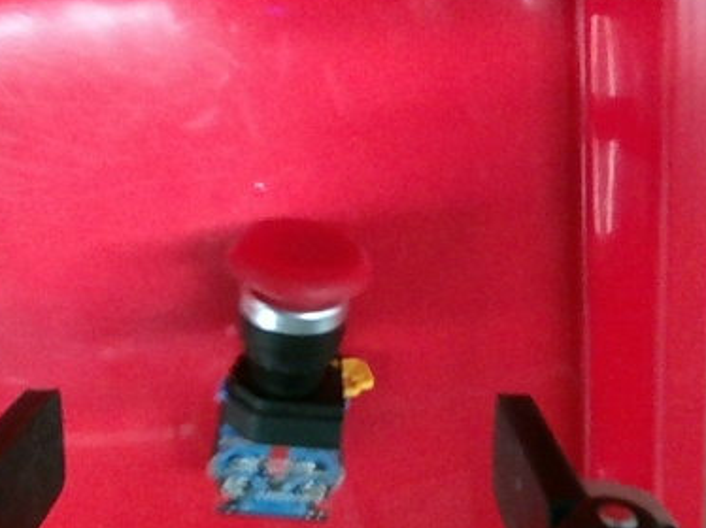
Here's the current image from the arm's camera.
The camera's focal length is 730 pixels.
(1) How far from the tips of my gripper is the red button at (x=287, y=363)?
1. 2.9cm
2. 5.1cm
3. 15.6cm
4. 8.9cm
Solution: 1
